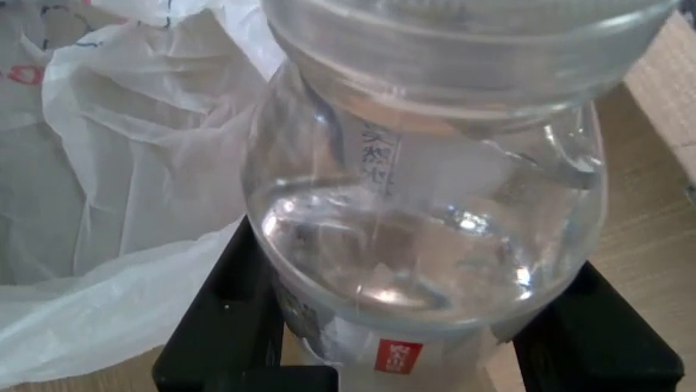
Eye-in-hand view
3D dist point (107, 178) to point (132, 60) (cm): 9.2
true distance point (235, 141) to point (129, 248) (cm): 11.0
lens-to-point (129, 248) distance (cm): 23.2
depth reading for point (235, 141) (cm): 30.2
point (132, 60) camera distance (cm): 27.8
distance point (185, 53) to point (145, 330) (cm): 22.3
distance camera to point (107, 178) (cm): 24.3
